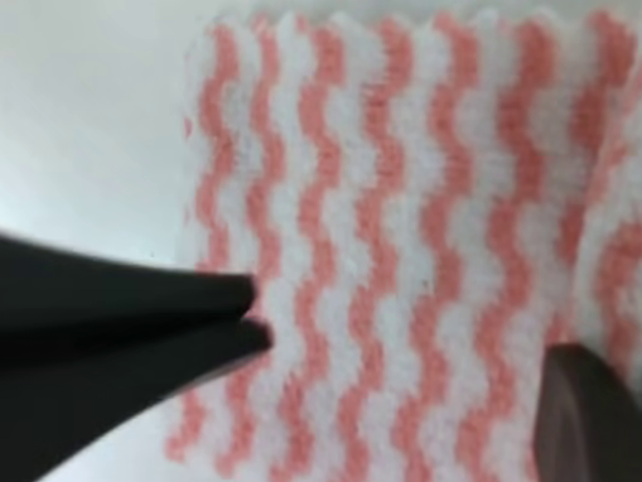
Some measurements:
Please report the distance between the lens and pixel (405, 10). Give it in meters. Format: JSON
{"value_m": 0.170}
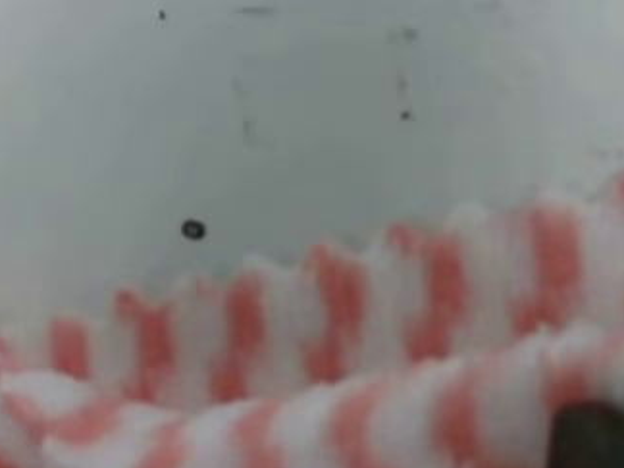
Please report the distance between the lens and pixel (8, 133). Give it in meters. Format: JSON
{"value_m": 0.179}
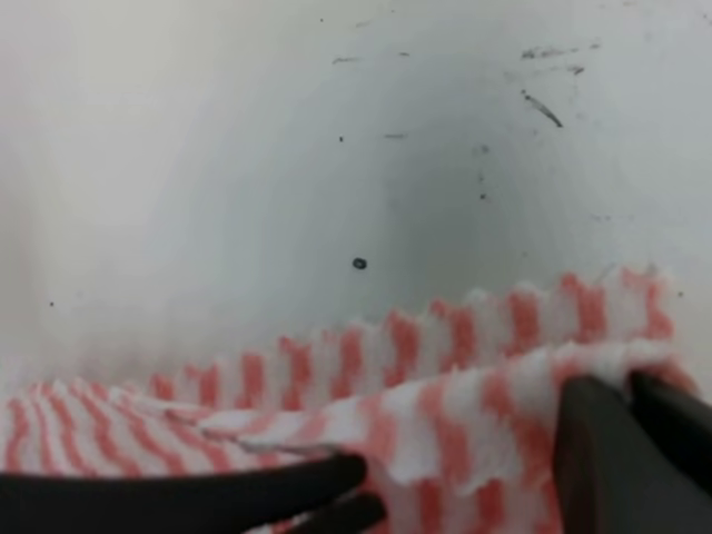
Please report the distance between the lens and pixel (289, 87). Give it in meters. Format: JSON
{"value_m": 0.182}
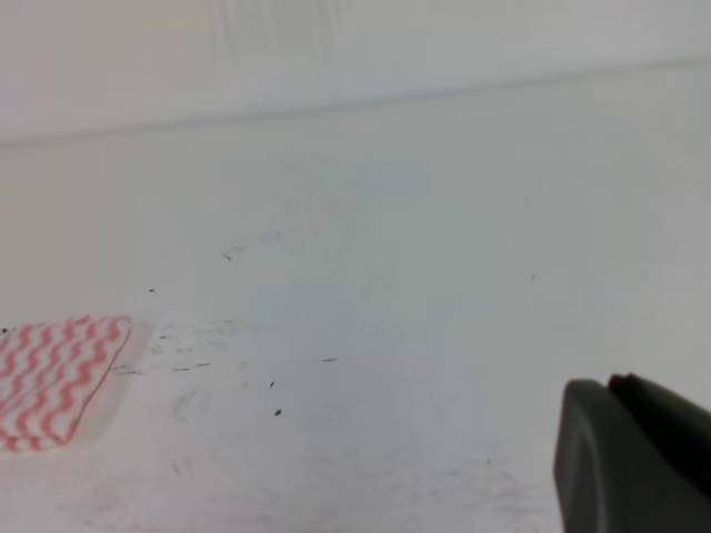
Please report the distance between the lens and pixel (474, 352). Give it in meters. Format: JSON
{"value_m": 0.365}
